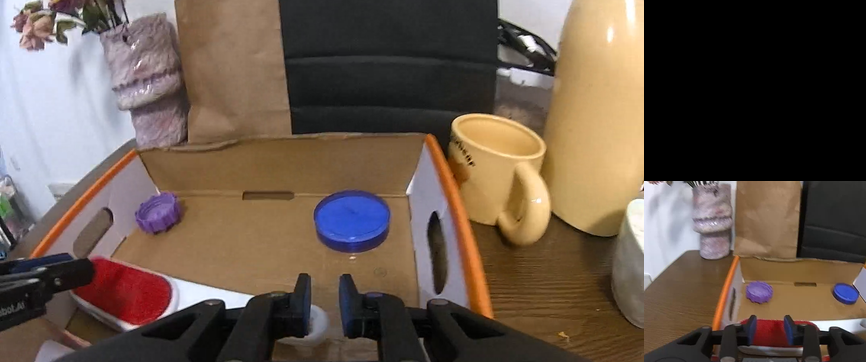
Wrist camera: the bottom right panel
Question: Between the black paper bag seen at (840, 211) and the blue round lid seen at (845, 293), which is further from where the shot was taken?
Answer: The black paper bag.

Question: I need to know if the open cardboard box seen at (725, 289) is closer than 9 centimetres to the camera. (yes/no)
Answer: No.

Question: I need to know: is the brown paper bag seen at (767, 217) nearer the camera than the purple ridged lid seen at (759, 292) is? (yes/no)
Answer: No.

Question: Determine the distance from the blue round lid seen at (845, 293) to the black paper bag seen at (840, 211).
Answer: Roughly 23.2 centimetres.

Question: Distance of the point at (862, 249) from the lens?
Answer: Roughly 36.7 centimetres.

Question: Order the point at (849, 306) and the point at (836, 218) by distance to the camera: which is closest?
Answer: The point at (849, 306).

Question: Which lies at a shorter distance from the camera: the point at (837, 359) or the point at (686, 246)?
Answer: The point at (837, 359).

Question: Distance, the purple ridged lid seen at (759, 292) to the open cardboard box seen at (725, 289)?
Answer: Roughly 9.3 centimetres.

